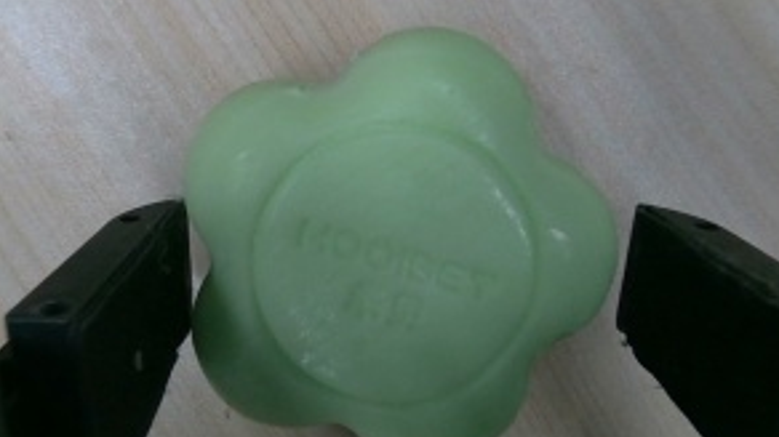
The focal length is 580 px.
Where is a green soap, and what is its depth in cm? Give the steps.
Location: (409, 241)
Edges: (192, 331), (591, 188)
Size in pixels = sqrt((591 - 192)^2 + (331 - 188)^2) = 424 px
Actual size: about 5.7 cm
Depth = focal length * actual size / size in pixels = 580 * 5.7 / 424 = 7.8 cm
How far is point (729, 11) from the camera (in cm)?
10.7
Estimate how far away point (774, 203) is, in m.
0.111
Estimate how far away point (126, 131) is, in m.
0.110
